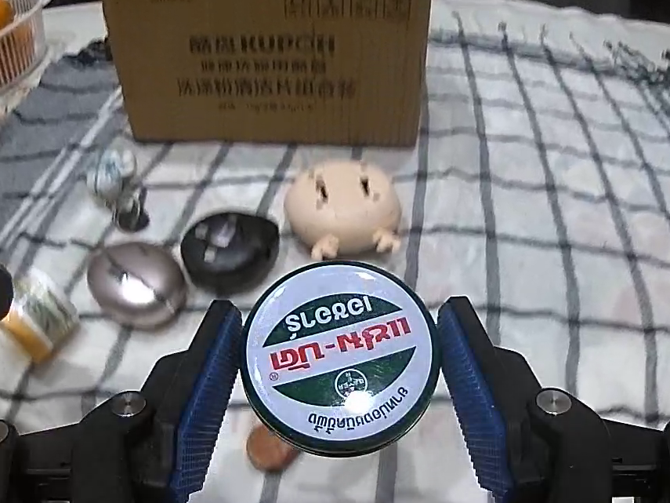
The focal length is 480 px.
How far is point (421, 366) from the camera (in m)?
0.105
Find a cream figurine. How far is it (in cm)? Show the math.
Pixel: (341, 206)
Edges: (286, 215), (398, 202)
Apparent size = √((398 − 286)² + (215 − 202)²) = 113 px
Actual size ≈ 6.6 cm
Distance = focal length × actual size / apparent size = 480 × 6.6 / 113 = 28.0 cm
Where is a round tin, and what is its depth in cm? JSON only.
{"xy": [337, 348], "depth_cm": 10.8}
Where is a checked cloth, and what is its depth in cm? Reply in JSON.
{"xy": [620, 231], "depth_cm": 29.9}
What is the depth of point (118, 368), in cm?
22.6
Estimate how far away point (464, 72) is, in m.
0.479
